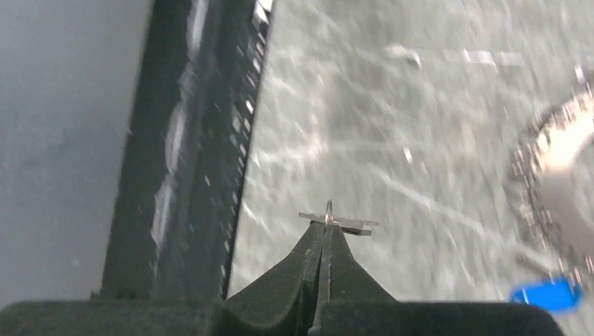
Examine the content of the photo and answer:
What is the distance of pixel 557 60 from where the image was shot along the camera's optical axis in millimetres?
293

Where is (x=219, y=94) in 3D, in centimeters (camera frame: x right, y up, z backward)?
(-6.7, 6.5, -36.8)

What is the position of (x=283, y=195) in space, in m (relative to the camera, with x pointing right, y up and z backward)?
(-0.010, -0.024, -0.340)

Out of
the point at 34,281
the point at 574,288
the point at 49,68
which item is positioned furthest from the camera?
the point at 49,68

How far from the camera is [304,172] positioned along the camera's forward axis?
33.8 cm

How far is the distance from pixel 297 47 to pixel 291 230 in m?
0.157

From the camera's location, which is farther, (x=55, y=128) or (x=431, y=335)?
(x=55, y=128)

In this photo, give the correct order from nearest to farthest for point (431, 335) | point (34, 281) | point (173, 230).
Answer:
point (431, 335)
point (173, 230)
point (34, 281)

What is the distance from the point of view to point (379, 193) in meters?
0.317

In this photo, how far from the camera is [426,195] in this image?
1.004ft

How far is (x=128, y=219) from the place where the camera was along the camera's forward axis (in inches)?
14.70

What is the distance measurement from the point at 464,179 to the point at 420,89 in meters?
0.080

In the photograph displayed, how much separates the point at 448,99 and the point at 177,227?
9.93 inches

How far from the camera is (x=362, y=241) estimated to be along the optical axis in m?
0.316

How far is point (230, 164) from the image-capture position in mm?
357

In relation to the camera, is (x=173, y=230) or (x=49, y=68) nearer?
(x=173, y=230)

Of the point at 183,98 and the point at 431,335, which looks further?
the point at 183,98

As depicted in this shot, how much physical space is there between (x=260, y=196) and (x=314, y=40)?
14.2 centimetres

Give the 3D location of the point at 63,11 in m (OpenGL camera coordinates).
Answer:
(-0.230, 0.155, -0.431)

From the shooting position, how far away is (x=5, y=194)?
1.374 ft

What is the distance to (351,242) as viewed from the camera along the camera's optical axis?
0.318 m

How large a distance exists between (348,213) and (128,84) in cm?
23.9

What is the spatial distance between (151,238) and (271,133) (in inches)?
5.49
